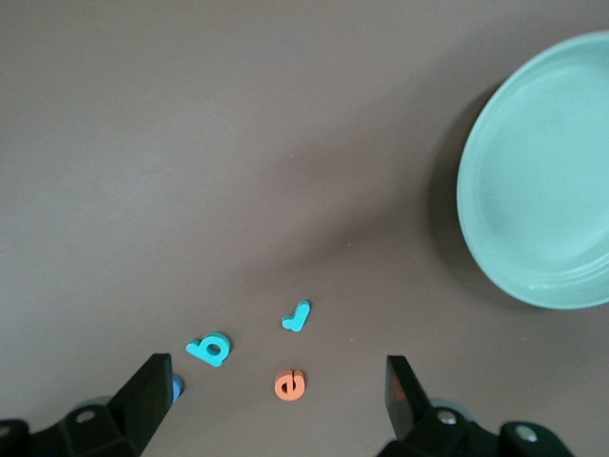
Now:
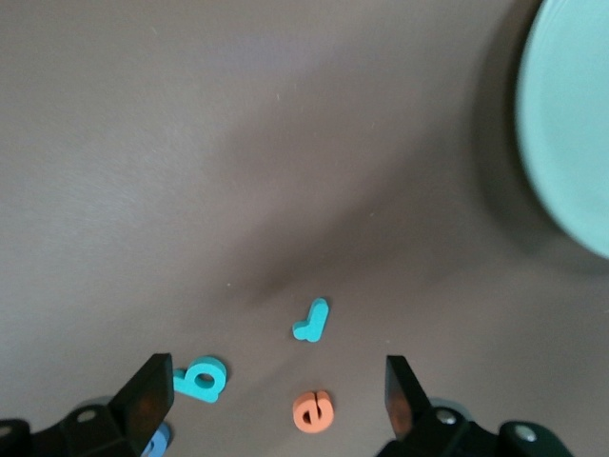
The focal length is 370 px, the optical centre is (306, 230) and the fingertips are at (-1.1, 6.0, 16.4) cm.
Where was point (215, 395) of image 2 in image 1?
[219, 361]
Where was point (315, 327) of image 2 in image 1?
[298, 321]
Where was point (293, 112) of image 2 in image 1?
[301, 166]
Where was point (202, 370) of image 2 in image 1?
[212, 342]
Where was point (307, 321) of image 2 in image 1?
[293, 315]
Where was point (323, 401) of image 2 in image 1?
[298, 377]
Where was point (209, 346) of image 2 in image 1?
[219, 325]
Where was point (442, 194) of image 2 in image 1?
[403, 237]
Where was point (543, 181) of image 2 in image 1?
[470, 238]
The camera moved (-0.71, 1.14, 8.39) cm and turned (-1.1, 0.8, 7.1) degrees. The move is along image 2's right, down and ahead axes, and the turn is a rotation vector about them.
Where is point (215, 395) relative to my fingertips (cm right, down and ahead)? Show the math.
Match in image 1: (219, 361)
Lens distortion: small
Without the rotation = (219, 361) rotated by (1.1, -0.8, -7.1) degrees = (231, 363)
Disparity in y = 363 - 395 = -32 px
Pixels from centre = 363 - 230 = 133 px
Depth = (focal length * move down - pixels from centre * move ahead) / disparity = (370 * 1.14 - 133 * 8.39) / (-32) = (421.8 - 1115.87) / (-32) = -694.07 / (-32) = 21.7 cm
Right of the camera: about -5.4 cm
Down from the camera: about 9.9 cm
From the fingertips = (right, down, depth) - fingertips = (-5.4, 9.9, 21.7) - (-1.1, 6.0, 16.4) = (-4.3, 3.9, 5.3) cm
Between the fingers? no
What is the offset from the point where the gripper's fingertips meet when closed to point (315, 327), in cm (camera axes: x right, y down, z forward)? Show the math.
Match in image 1: (298, 321)
Lens distortion: small
Without the rotation = (298, 321) rotated by (1.1, -0.8, -7.1) degrees = (304, 314)
Disparity in y = 314 - 327 = -13 px
Pixels from centre = 314 - 230 = 84 px
Depth = (focal length * move down - pixels from centre * move ahead) / disparity = (370 * 1.14 - 84 * 8.39) / (-13) = (421.8 - 704.76) / (-13) = -282.96 / (-13) = 21.8 cm
Right of the camera = (x - centre x) * depth / focal length = (315 - 306) * 21.8 / 370 = 0.5 cm
Down from the camera = (y - centre y) * depth / focal length = (327 - 230) * 21.8 / 370 = 5.7 cm
From the fingertips = (right, down, depth) - fingertips = (0.5, 5.7, 21.8) - (-1.1, 6.0, 16.4) = (1.6, -0.3, 5.4) cm
Between the fingers? no
